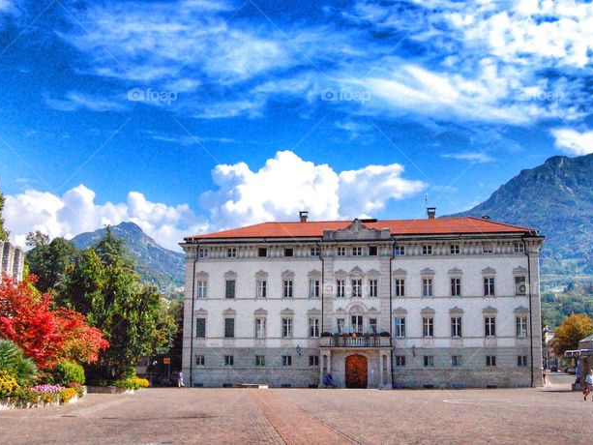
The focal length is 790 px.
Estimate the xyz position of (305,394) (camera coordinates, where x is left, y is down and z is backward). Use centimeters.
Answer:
(-52, 1003, -4642)

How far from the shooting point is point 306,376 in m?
59.6

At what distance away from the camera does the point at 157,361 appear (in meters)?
69.3

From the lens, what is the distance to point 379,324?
59.6 meters

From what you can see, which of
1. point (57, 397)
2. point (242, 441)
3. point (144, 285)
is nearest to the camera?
point (242, 441)

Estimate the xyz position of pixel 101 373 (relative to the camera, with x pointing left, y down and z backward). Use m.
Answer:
(11.64, 9.03, -47.89)

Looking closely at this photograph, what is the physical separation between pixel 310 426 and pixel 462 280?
38673mm

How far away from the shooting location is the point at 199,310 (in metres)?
61.7

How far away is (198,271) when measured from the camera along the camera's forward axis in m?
62.2

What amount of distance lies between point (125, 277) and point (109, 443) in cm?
3370

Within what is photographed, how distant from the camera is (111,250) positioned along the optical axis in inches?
3066

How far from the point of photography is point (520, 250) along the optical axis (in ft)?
191

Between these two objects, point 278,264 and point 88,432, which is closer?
point 88,432

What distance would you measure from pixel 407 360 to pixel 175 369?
20608 millimetres

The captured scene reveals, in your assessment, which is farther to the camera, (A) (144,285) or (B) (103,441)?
(A) (144,285)

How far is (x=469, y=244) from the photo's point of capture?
58.9m

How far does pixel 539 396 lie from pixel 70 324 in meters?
23.8

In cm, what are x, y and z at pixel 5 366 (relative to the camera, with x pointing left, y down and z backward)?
(1064, 526, -2951)

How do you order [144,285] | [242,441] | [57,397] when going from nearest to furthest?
[242,441], [57,397], [144,285]

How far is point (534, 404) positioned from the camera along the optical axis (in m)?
31.5

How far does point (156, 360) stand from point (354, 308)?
64.7 feet

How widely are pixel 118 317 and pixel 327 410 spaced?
22951 millimetres

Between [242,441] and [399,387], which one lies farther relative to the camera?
[399,387]
